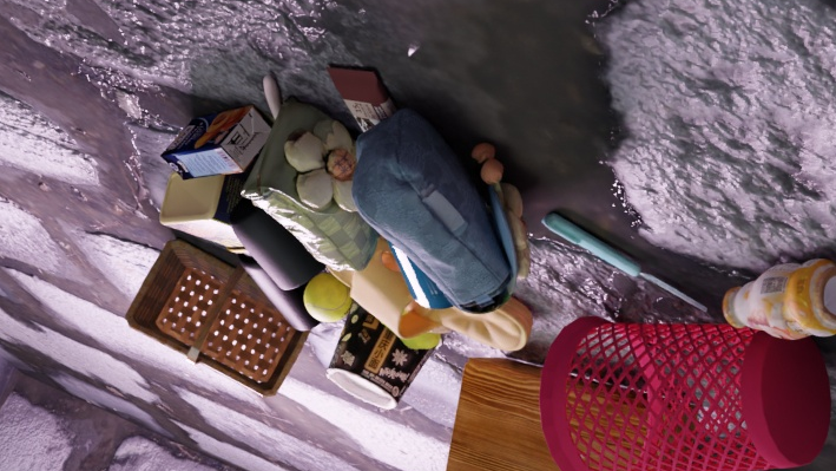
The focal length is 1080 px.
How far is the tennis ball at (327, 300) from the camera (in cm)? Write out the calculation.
Edges: (302, 300), (352, 300)
Real size ≈ 6.5 cm
Apparent size = 352 − 302 = 50 px
Depth = focal length × real size ÷ apparent size = 1080 × 6.5 ÷ 50 = 140.4 cm
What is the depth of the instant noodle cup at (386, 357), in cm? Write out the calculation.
Edges: (344, 321), (422, 367)
Real size ≈ 12.2 cm
Apparent size = √((422 − 344)² + (367 − 321)²) = 91 px
Depth = focal length × real size ÷ apparent size = 1080 × 12.2 ÷ 91 = 144.8 cm
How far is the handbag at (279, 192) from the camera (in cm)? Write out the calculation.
Edges: (264, 143), (378, 241)
Real size ≈ 14.8 cm
Apparent size = √((378 − 264)² + (241 − 143)²) = 150 px
Depth = focal length × real size ÷ apparent size = 1080 × 14.8 ÷ 150 = 106.6 cm
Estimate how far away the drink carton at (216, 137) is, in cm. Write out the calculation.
Edges: (161, 155), (271, 129)
Real size ≈ 11.9 cm
Apparent size = √((271 − 161)² + (155 − 129)²) = 113 px
Depth = focal length × real size ÷ apparent size = 1080 × 11.9 ÷ 113 = 113.7 cm
